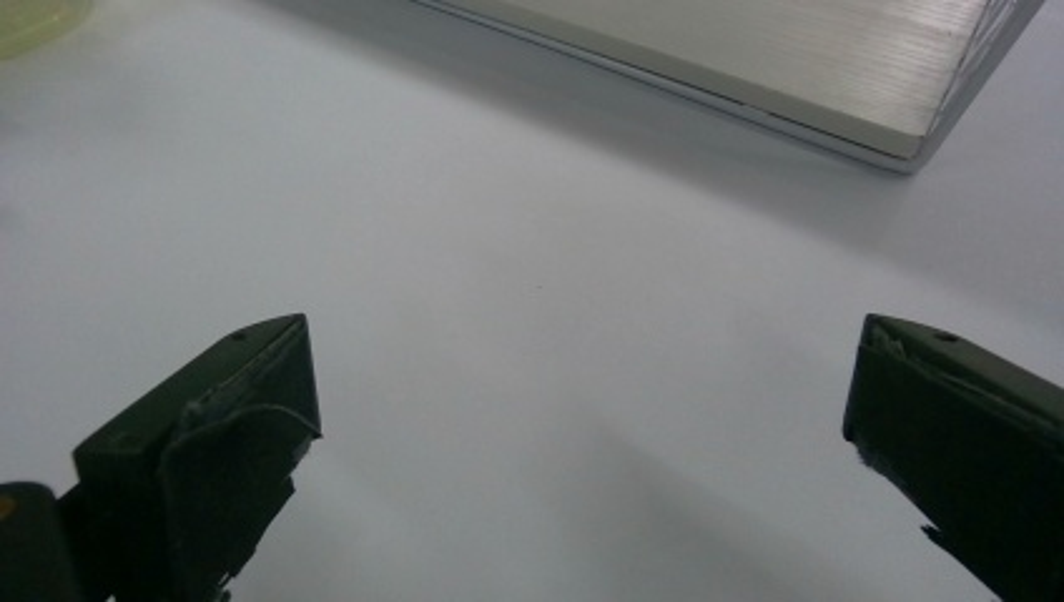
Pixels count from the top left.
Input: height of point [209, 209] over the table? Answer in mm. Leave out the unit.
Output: 0
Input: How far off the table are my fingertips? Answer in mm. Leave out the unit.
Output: 47
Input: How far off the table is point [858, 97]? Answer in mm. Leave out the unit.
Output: 15
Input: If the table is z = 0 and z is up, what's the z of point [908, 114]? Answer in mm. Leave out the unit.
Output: 15
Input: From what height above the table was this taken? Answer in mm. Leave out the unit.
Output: 146
